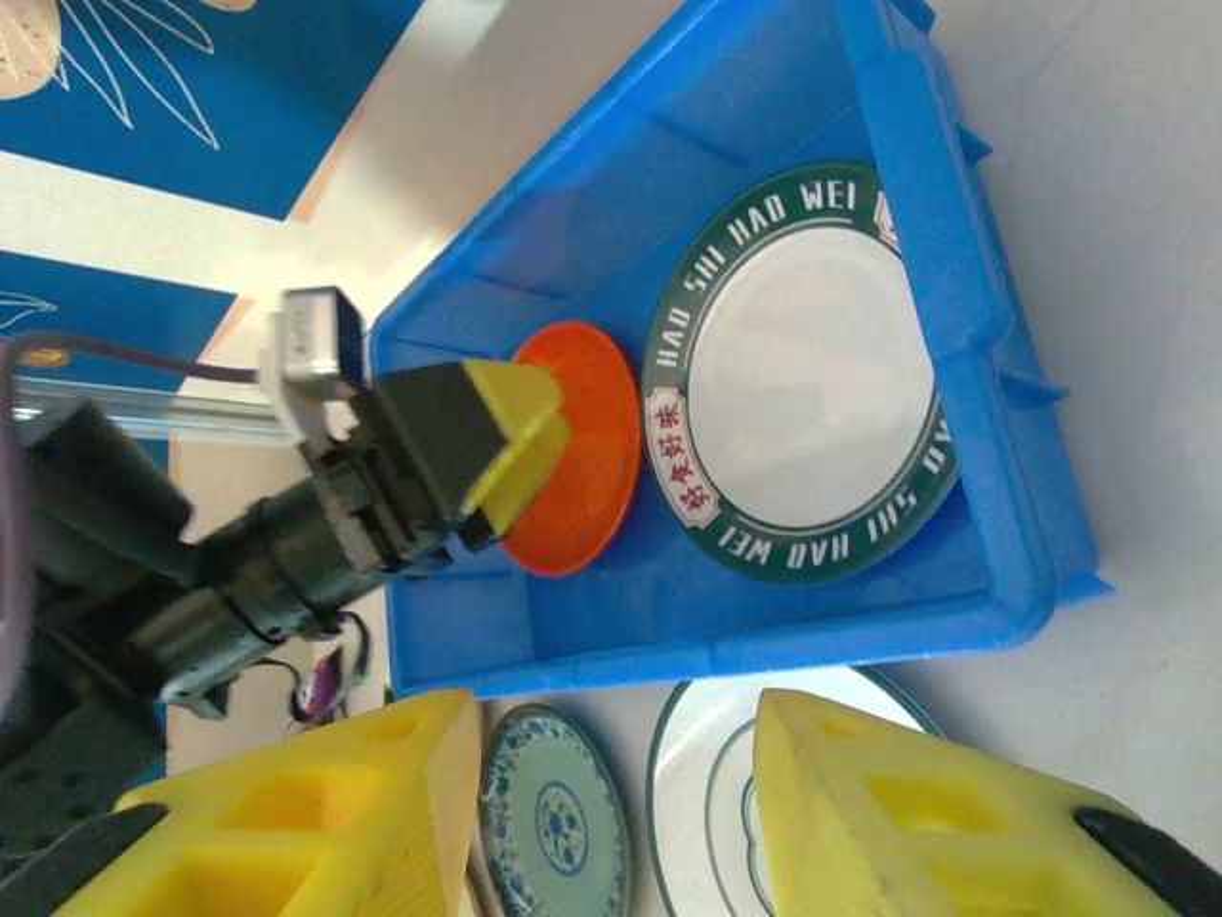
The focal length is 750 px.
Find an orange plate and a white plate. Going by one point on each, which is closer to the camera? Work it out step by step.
Orange plate: pixel (575, 514), depth ≈ 43.9 cm
White plate: pixel (707, 839), depth ≈ 36.5 cm
Depths: 36.5 < 43.9
Closer: white plate
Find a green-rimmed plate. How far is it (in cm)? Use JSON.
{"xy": [799, 434], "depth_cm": 33.2}
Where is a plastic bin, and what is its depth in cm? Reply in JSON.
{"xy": [745, 90], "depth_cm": 31.0}
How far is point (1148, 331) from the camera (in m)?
0.243
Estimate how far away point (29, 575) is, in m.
0.257
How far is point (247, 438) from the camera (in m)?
0.889
